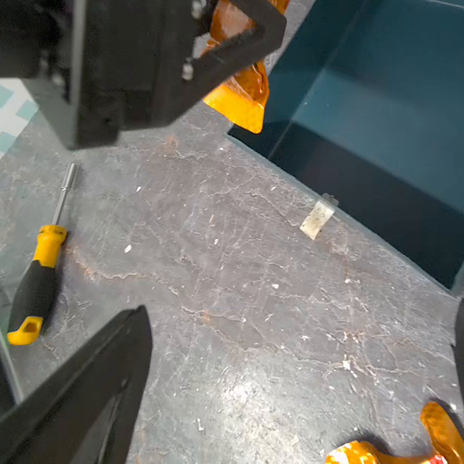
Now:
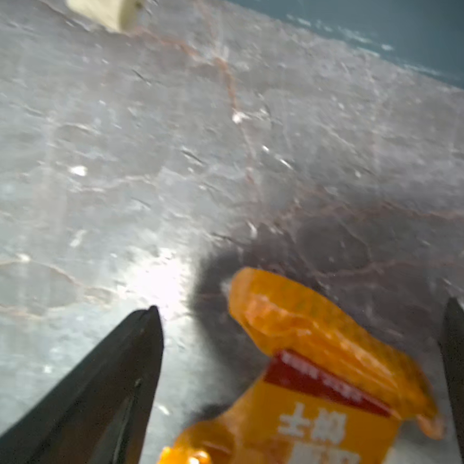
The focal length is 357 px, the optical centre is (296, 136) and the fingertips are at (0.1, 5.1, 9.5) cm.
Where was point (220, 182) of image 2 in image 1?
[334, 308]
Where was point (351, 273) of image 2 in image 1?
[386, 371]
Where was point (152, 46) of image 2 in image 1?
[316, 239]
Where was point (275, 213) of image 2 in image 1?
[356, 330]
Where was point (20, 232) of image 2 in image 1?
[245, 307]
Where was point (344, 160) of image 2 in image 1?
[391, 314]
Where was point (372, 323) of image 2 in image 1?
[393, 400]
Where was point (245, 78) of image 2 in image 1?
[353, 264]
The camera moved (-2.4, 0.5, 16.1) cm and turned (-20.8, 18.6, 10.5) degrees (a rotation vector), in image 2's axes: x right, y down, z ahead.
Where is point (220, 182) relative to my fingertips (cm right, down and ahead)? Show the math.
Same point in image 1: (334, 308)
Lens distortion: small, but non-square pixels can throw off triangulation
Depth by eye ≈ 11.2 cm
Right of the camera = (x − centre x) × depth / focal length = (220 − 296) × 11.2 / 357 = -2.4 cm
Down from the camera = (y − centre y) × depth / focal length = (182 − 136) × 11.2 / 357 = 1.4 cm
Offset = (right, down, depth) − fingertips = (-2.4, 1.4, 11.2) − (0.1, 5.1, 9.5) = (-2.5, -3.7, 1.7) cm
Would the fingertips close on that exact spot? no
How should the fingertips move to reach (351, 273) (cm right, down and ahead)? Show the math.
Same point in image 1: (386, 371)
Lens distortion: small, but non-square pixels can throw off triangulation
Depth by eye ≈ 10.4 cm
Right of the camera ≈ 1.6 cm
Down from the camera ≈ 3.7 cm
Offset = (right, down, depth) − fingertips = (1.6, 3.7, 10.4) − (0.1, 5.1, 9.5) = (1.5, -1.4, 0.9) cm
Would the fingertips close on that exact spot? maybe
